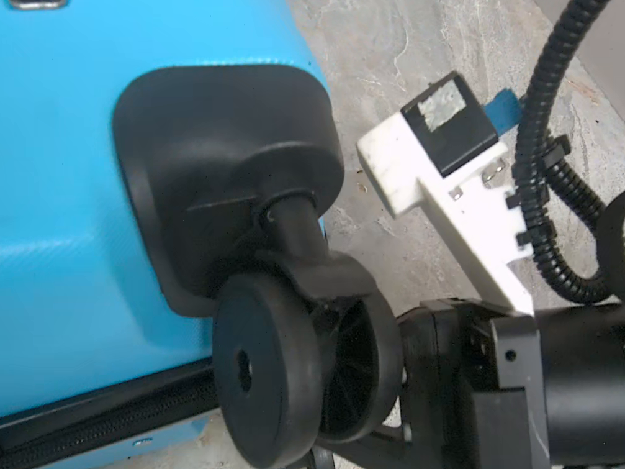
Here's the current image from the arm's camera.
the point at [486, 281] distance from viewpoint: 15.3 centimeters
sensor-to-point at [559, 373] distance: 13.1 centimeters
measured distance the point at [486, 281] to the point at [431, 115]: 6.3 centimeters
